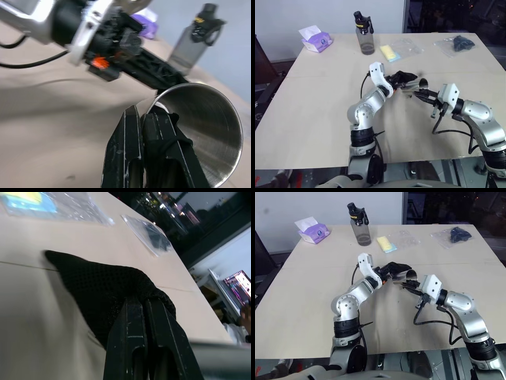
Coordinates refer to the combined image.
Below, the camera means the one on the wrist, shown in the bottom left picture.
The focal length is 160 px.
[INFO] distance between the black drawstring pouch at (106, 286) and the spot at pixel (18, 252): 0.139 m
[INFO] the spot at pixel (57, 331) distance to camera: 0.158 m
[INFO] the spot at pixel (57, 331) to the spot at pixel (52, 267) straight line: 0.089 m
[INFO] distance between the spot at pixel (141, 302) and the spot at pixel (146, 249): 0.427 m
